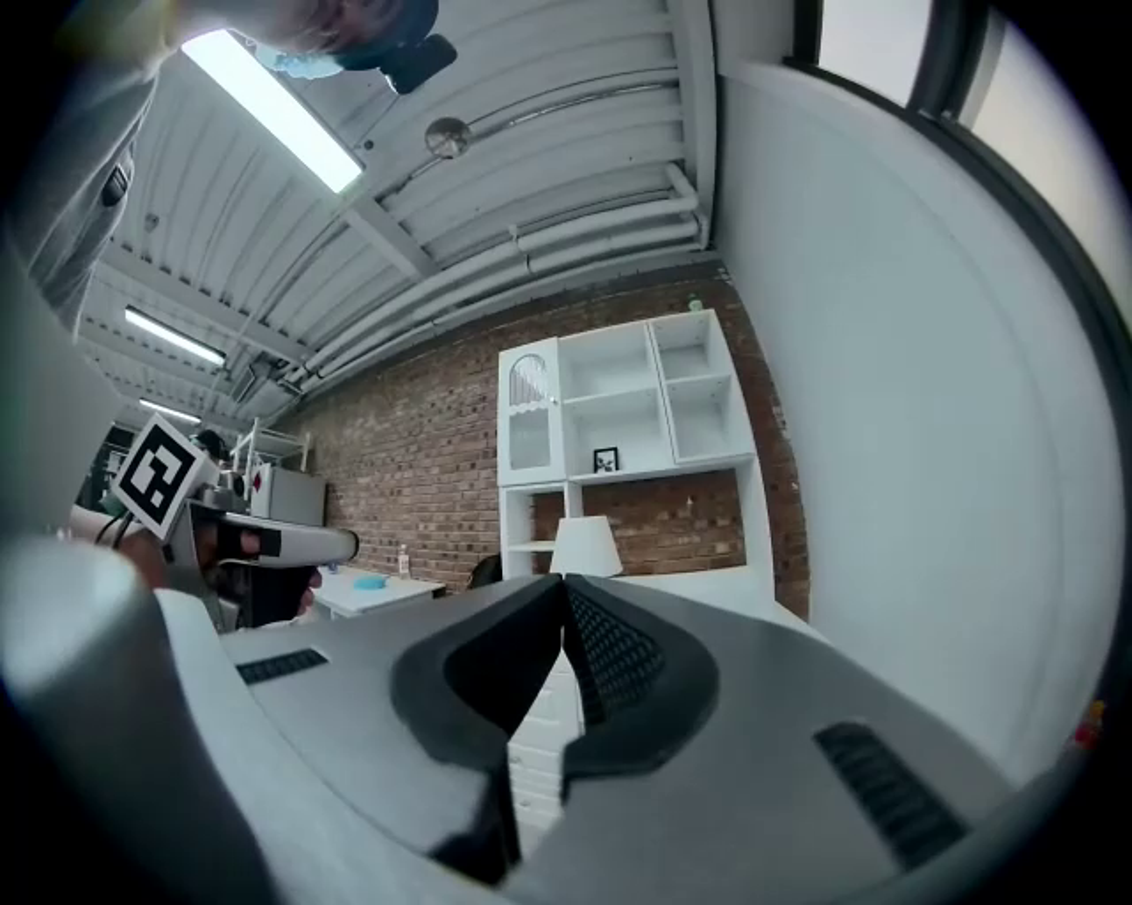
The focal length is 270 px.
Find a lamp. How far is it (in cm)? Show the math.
Pixel: (584, 545)
Edges: (552, 547), (616, 547)
Size in pixels = 616 − 552 = 64 px
Physical size ≈ 18.5 cm
Depth = focal length × physical size ÷ size in pixels = 270 × 18.5 ÷ 64 = 78.0 cm
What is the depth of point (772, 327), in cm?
102.0
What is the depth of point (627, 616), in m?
0.073
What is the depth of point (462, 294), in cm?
151.9
